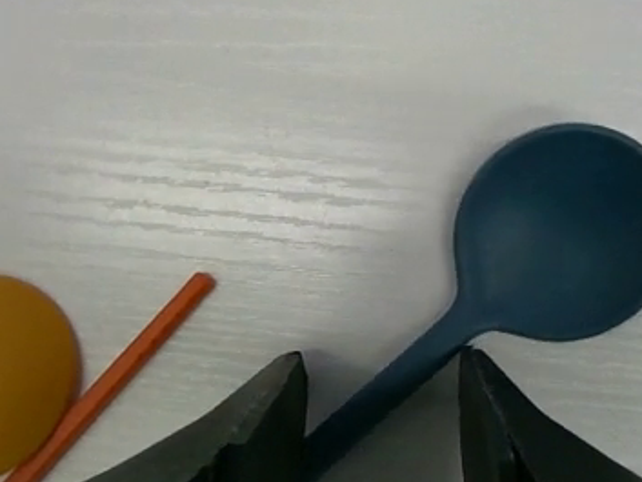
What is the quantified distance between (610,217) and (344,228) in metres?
0.053

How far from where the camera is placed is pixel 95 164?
0.514ft

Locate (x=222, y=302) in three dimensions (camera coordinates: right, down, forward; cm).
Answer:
(-2.0, 1.3, 15.3)

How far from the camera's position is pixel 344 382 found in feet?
0.490

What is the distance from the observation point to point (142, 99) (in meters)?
0.155

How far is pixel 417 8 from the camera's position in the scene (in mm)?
148

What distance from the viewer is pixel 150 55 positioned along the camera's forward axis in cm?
15.5

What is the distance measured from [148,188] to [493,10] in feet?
0.263

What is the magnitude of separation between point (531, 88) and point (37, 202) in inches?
4.15

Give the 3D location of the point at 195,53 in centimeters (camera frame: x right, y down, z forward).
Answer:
(-2.5, -3.8, 15.4)

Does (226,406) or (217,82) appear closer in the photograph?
(226,406)

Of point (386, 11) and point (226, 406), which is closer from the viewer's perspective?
point (226, 406)

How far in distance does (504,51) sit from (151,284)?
0.087 m

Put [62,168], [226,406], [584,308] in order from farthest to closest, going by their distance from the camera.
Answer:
[62,168] > [584,308] > [226,406]

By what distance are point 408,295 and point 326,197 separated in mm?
26

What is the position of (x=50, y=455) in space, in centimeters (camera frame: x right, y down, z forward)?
(-5.6, 4.5, 15.4)

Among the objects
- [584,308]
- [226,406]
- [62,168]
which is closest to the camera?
[226,406]

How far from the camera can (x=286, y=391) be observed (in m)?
0.122

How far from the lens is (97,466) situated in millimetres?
156

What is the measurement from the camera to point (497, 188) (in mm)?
141

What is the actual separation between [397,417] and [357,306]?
2.5 centimetres

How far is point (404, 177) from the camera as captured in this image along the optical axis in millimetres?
148
